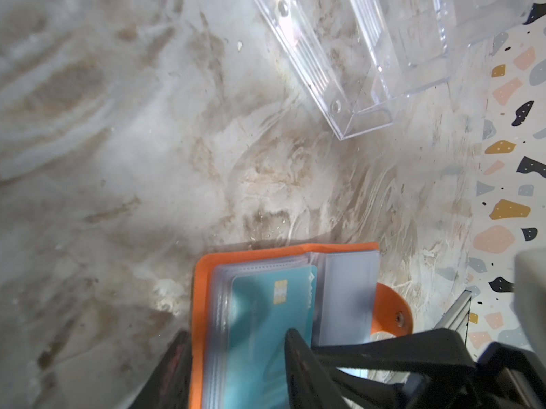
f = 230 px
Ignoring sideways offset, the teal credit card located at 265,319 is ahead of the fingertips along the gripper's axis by 17 mm.
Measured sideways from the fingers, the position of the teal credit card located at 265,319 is 14 mm to the right.
